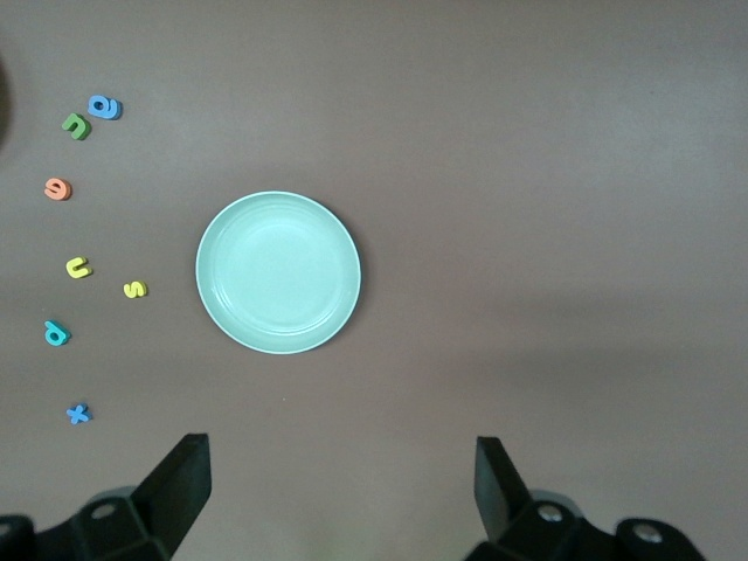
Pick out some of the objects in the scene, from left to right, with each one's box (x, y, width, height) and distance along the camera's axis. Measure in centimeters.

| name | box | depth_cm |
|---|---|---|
| orange letter | [44, 178, 28, 23] | 54.7 |
| blue letter | [44, 320, 27, 26] | 58.9 |
| blue plus sign | [67, 403, 24, 21] | 60.2 |
| yellow letter | [67, 257, 25, 22] | 56.8 |
| blue letter | [88, 95, 34, 25] | 53.4 |
| turquoise plate | [196, 192, 165, 162] | 56.5 |

